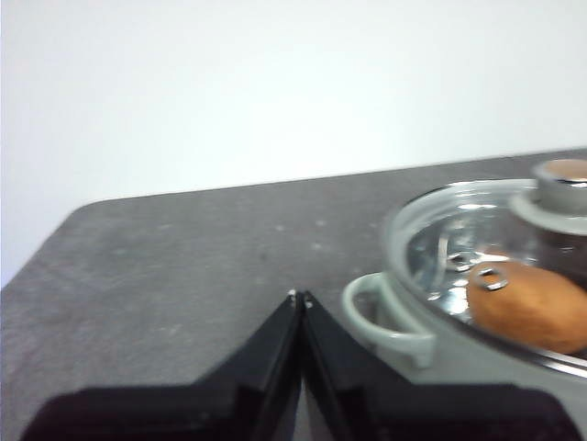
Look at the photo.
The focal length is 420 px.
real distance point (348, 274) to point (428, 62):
17.6 inches
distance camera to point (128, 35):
26.7 inches
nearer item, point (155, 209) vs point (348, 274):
Point (348, 274)
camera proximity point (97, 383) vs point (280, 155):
Point (97, 383)
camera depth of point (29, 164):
29.4 inches
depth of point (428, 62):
29.2 inches
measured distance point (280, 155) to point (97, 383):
20.1 inches
